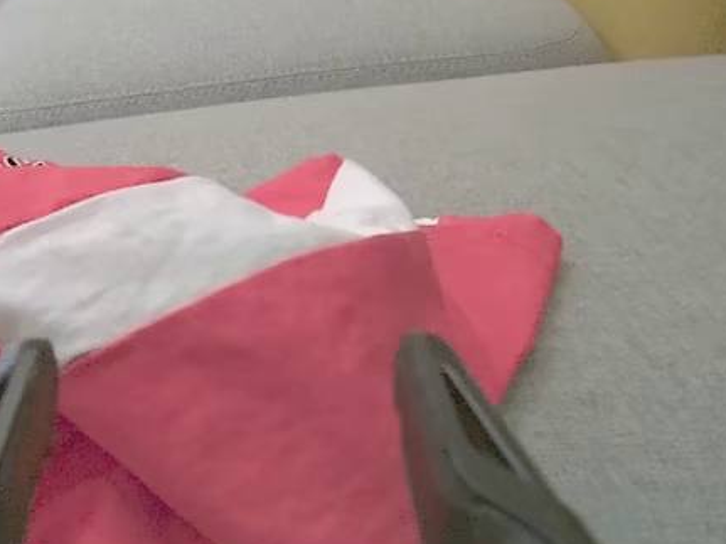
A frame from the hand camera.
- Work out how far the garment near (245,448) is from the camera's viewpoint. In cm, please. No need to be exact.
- Around 17 cm
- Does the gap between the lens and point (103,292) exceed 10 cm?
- Yes
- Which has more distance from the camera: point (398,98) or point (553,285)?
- Point (398,98)
